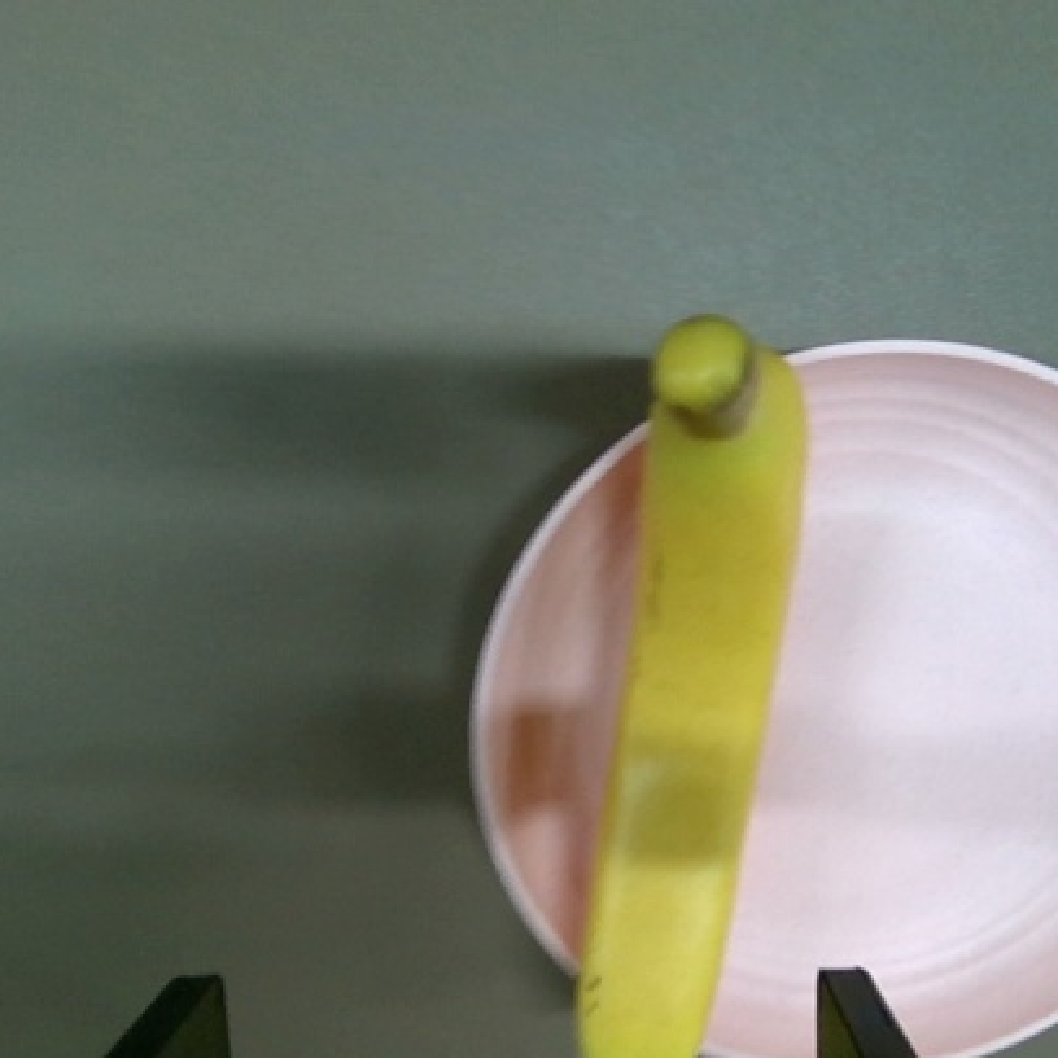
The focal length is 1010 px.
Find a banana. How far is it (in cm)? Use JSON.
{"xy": [729, 426], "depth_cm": 17.7}
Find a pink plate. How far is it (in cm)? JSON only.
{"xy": [1025, 693], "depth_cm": 26.4}
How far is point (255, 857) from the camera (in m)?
0.292
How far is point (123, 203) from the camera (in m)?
0.245
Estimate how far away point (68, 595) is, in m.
0.272
